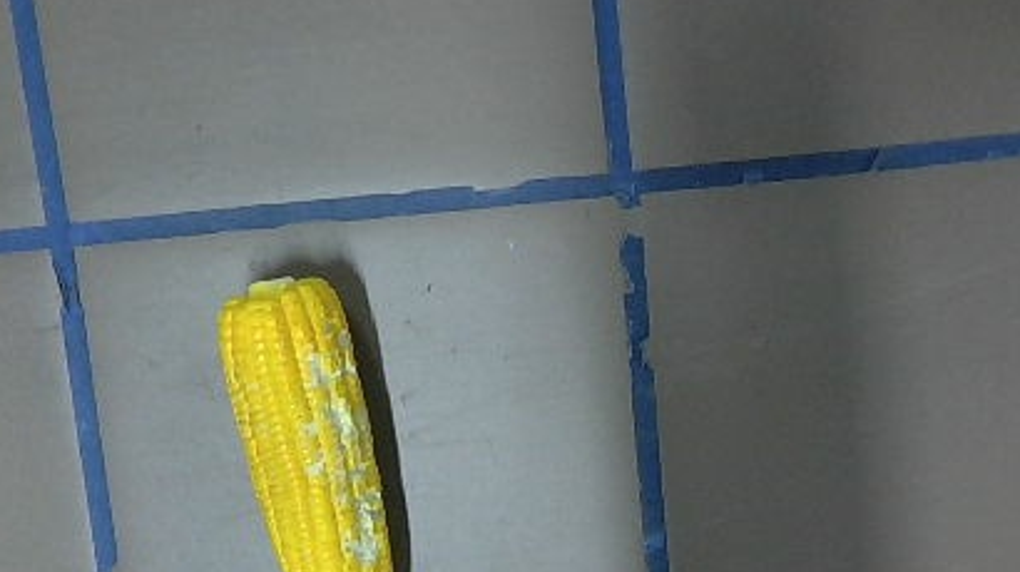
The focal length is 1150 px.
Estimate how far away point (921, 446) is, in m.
0.490
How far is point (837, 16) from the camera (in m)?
0.462
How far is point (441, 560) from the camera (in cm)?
50.6
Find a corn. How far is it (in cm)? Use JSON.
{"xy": [279, 332], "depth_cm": 44.1}
